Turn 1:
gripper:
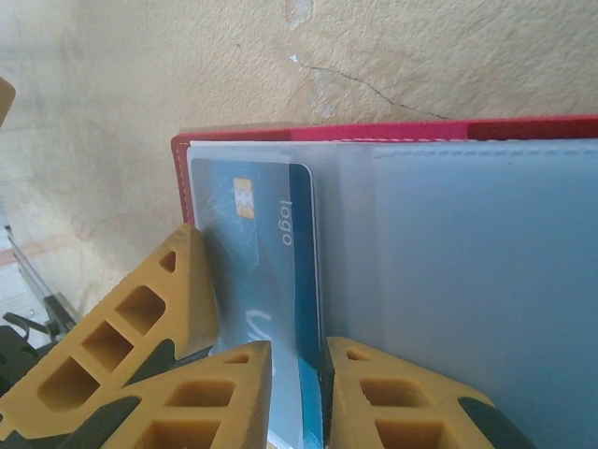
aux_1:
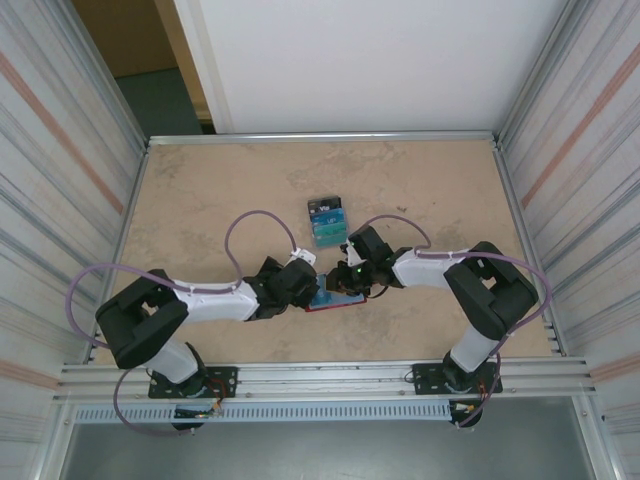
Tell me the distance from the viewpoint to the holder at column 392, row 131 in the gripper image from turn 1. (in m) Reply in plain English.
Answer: The depth is 0.073 metres.
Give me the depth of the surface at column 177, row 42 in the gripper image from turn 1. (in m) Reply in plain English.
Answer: About 0.117 metres from the camera.
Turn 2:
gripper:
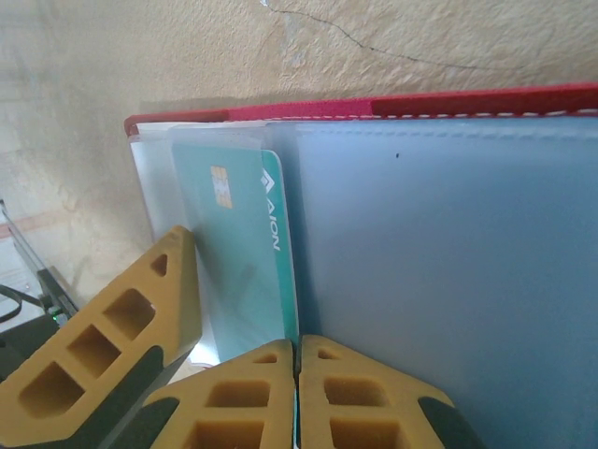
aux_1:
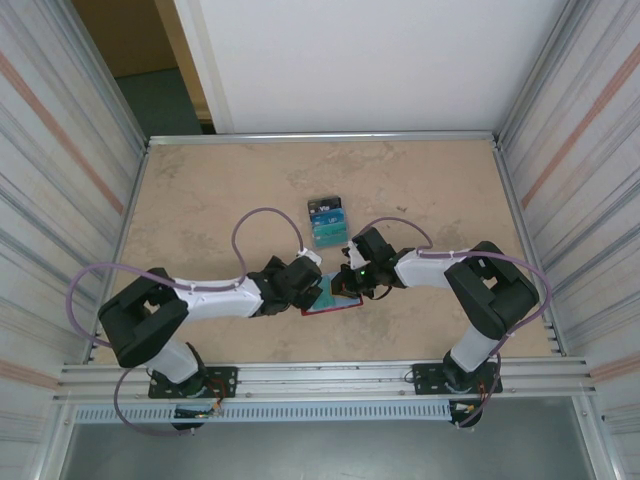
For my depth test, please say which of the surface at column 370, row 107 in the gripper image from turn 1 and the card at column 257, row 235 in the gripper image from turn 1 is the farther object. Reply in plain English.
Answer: The card at column 257, row 235 in the gripper image from turn 1 is further.
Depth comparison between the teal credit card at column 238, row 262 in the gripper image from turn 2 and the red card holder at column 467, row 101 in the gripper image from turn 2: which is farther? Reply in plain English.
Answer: The teal credit card is the more distant one.
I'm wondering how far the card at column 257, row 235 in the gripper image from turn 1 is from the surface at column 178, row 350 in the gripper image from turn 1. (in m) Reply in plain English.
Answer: Roughly 0.036 metres.
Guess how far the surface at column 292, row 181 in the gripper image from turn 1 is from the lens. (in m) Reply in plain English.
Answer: Around 0.088 metres.
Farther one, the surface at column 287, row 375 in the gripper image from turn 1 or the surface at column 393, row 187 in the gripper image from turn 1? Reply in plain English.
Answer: Looks like the surface at column 287, row 375 in the gripper image from turn 1.
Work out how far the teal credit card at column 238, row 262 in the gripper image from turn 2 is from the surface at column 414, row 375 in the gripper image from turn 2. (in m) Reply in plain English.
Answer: roughly 0.053 metres
